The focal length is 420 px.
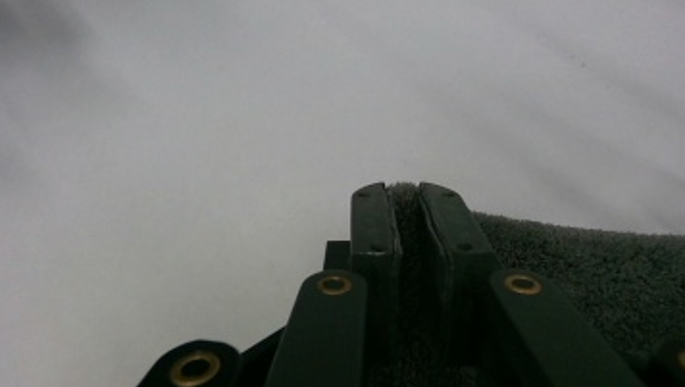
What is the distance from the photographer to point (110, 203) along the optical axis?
0.17 meters

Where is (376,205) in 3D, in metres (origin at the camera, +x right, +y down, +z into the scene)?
(0.008, 0.003, 0.095)

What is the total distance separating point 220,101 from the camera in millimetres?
192

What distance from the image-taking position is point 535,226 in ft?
0.42

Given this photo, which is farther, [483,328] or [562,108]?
[562,108]

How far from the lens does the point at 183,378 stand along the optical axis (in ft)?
0.19

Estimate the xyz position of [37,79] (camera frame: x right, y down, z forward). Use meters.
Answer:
(-0.150, -0.056, 0.213)

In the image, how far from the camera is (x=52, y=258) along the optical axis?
6.42 inches

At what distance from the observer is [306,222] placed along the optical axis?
0.16 m

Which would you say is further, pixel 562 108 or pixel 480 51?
pixel 480 51

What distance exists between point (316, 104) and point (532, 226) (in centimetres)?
10.3

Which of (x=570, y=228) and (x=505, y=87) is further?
(x=505, y=87)

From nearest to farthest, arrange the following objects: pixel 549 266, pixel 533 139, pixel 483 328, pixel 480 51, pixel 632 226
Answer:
pixel 483 328 < pixel 549 266 < pixel 632 226 < pixel 533 139 < pixel 480 51

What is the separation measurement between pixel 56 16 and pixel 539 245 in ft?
0.88

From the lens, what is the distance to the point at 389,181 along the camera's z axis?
0.16 m

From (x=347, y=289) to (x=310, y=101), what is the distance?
0.429 feet

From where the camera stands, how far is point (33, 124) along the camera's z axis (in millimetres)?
198

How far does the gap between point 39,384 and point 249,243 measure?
0.08 metres

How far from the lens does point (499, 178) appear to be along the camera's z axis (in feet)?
0.52

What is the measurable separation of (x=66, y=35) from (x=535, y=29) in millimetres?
240

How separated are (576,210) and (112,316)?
169mm

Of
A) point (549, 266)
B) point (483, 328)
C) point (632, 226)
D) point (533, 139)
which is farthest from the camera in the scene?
point (533, 139)

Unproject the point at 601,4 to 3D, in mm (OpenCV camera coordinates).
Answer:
(126, -92, 195)
